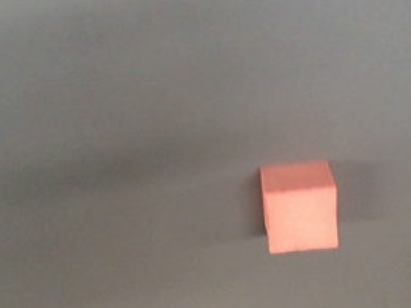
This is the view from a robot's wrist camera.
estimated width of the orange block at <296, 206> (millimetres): 63
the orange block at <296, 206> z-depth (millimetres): 493
